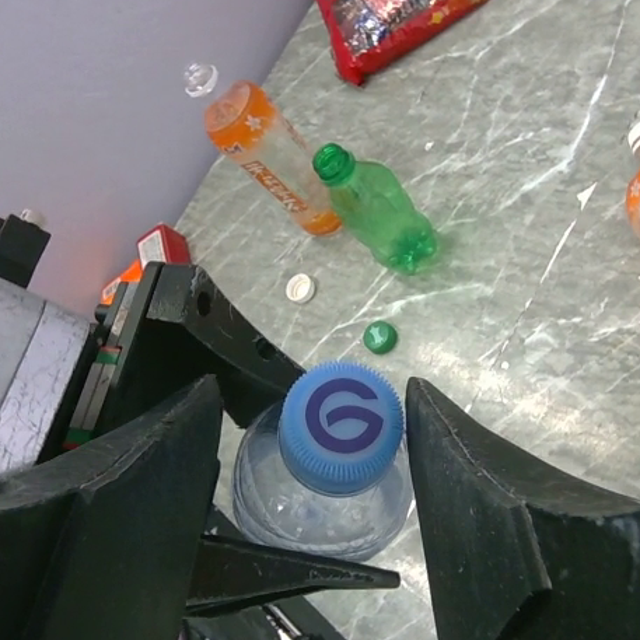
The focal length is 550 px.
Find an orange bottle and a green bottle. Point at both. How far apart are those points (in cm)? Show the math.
Orange bottle: pixel (270, 158), depth ≈ 49.9 cm
Green bottle: pixel (376, 207), depth ≈ 44.4 cm
Gap across the image ≈ 10.6 cm
Depth gap = 49.9 - 44.4 = 5.5 cm
Distance = √(gap across the image² + depth gap²) = √(10.6² + 5.5²) = 11.9 cm
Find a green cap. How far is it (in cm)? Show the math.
Pixel: (378, 336)
Opposite edges: (369, 349), (393, 325)
Size in pixels = √((393 - 369)² + (349 - 325)²) = 34 px
True size ≈ 3.1 cm
Depth = focal length · true size / size in pixels = 550 · 3.1 / 34 = 50.1 cm
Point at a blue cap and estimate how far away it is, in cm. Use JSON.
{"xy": [342, 427], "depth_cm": 13.7}
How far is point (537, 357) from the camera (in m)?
0.438
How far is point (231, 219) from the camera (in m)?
0.709
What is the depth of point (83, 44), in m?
0.641
